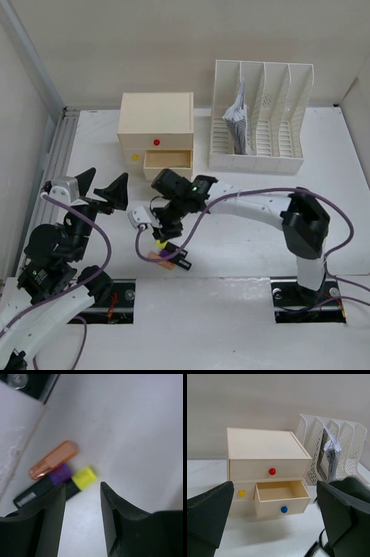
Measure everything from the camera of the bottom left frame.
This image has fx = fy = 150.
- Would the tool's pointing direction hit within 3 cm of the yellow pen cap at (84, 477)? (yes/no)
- no
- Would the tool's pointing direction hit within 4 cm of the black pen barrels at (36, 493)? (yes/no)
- no
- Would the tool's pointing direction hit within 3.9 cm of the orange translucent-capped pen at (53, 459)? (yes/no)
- no
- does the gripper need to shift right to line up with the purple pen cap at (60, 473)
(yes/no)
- no
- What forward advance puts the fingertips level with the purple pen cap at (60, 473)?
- about 6.0 cm
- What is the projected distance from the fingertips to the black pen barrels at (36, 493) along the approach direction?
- about 3.8 cm
